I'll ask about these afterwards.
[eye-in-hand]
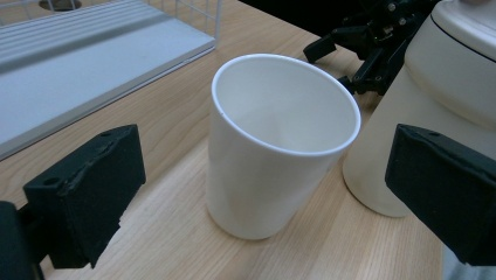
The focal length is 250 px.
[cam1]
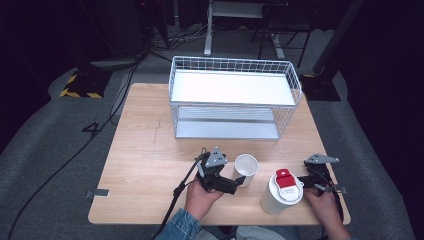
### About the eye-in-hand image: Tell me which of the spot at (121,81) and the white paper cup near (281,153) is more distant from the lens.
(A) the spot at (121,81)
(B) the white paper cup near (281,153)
A

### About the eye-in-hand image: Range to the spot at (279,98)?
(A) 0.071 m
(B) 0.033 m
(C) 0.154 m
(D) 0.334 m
C

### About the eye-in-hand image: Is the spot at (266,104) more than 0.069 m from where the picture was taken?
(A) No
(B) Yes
B

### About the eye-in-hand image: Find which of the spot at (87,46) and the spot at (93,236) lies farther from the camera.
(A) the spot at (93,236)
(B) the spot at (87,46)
B

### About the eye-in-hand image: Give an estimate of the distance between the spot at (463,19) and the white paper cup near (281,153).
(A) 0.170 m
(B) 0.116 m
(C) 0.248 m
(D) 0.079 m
B

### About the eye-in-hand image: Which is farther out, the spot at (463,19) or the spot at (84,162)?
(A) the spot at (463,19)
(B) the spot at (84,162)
A

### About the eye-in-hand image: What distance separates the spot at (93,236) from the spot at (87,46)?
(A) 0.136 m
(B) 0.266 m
B

